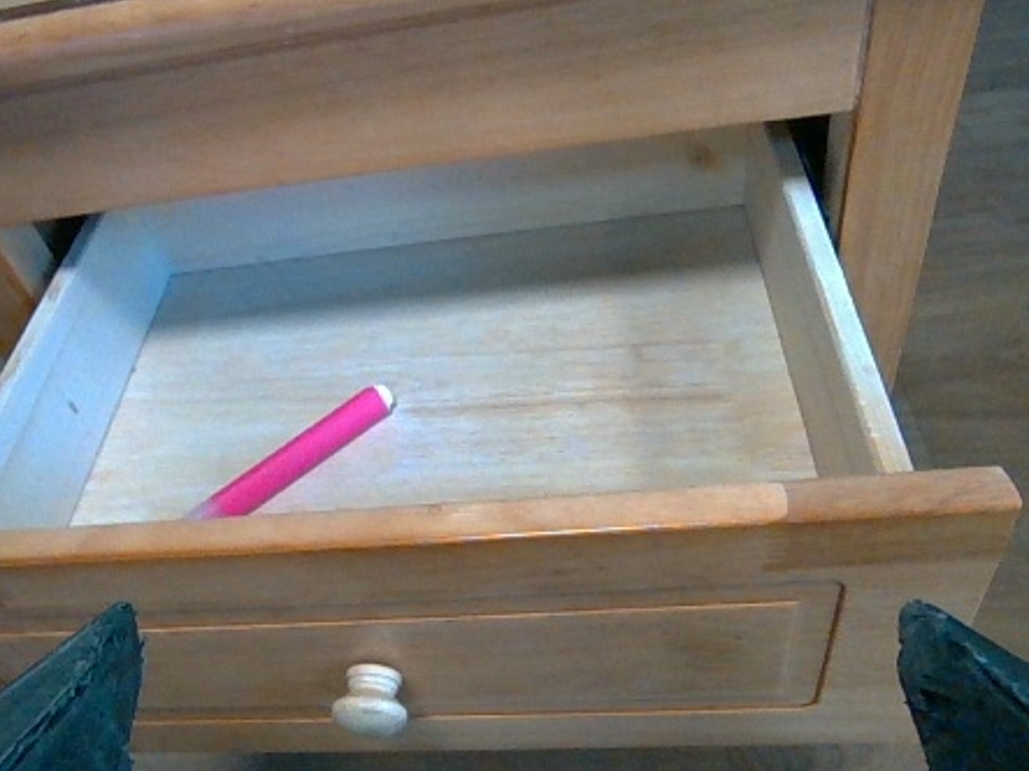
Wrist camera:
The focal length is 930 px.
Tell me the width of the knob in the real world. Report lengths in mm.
20 mm
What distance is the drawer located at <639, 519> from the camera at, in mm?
245 mm
